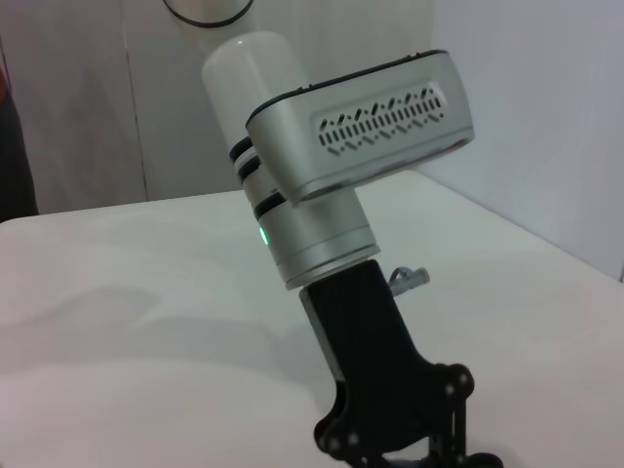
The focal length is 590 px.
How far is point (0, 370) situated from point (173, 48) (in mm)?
1558

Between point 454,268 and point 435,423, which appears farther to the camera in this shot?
point 454,268

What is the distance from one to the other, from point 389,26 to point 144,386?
887mm

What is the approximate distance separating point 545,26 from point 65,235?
596 millimetres

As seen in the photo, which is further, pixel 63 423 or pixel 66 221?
pixel 66 221

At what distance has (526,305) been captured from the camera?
1.891 ft

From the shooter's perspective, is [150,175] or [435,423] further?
[150,175]

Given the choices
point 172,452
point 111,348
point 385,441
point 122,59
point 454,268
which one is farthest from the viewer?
point 122,59

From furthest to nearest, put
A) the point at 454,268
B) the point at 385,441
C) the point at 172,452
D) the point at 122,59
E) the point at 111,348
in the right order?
1. the point at 122,59
2. the point at 454,268
3. the point at 111,348
4. the point at 172,452
5. the point at 385,441

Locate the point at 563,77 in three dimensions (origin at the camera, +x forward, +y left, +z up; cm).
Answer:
(65.2, -26.8, 17.3)

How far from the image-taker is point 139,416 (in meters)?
0.426

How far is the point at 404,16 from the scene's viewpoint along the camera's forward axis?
3.531 ft

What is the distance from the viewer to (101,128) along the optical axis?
1.921 meters

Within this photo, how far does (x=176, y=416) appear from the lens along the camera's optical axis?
42.7 centimetres

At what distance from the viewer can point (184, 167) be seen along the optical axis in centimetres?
205.7

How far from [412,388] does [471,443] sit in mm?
144

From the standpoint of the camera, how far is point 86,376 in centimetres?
46.5

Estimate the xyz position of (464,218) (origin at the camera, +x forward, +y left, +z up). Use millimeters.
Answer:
(768, -190, 22)

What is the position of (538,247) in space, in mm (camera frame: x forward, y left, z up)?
(695, -258, -13)

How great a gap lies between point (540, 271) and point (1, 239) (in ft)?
1.972

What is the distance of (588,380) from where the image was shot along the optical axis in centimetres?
47.4

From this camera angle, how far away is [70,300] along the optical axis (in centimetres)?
56.5

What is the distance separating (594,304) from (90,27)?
1648mm
